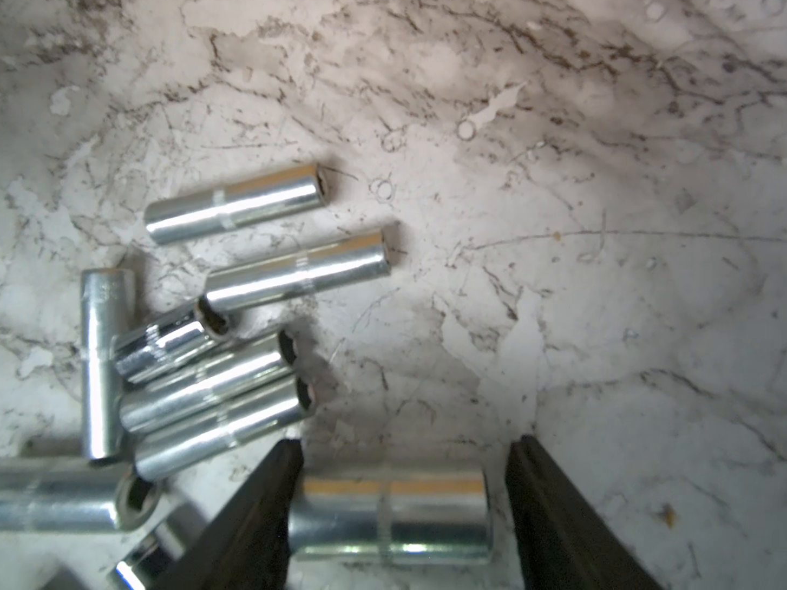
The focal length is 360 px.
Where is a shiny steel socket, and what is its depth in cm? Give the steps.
Pixel: (229, 207)
Endpoints: (145, 228), (322, 184)
Size in pixels = sqrt((322 - 145)^2 + (228 - 184)^2) = 182 px
True size ≈ 5.2 cm
Distance = focal length * true size / size in pixels = 360 * 5.2 / 182 = 10.3 cm
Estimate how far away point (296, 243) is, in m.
0.103
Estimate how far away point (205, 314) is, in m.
0.095
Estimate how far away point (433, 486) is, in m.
0.084
